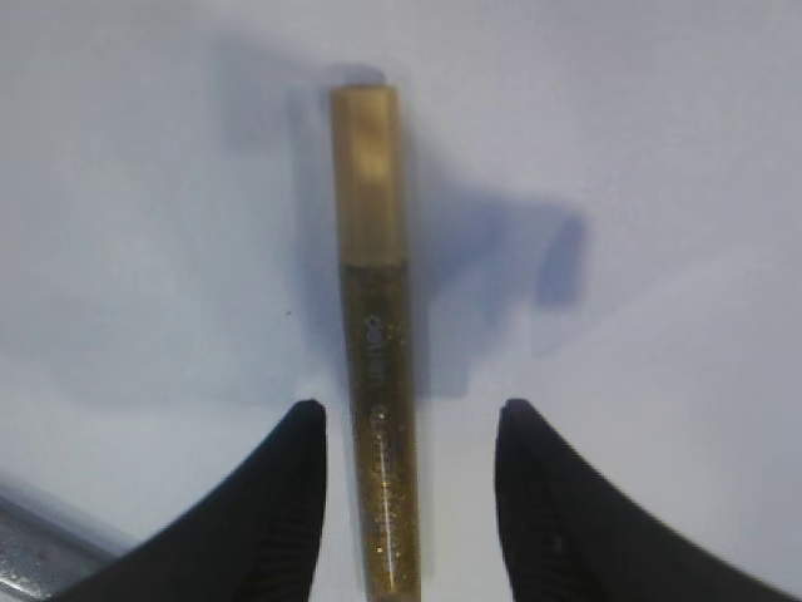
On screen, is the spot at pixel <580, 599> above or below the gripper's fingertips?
Below
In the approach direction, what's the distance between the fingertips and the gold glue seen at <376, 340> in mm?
8
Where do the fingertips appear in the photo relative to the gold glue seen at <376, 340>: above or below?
Below
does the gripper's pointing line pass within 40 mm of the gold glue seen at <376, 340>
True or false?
True
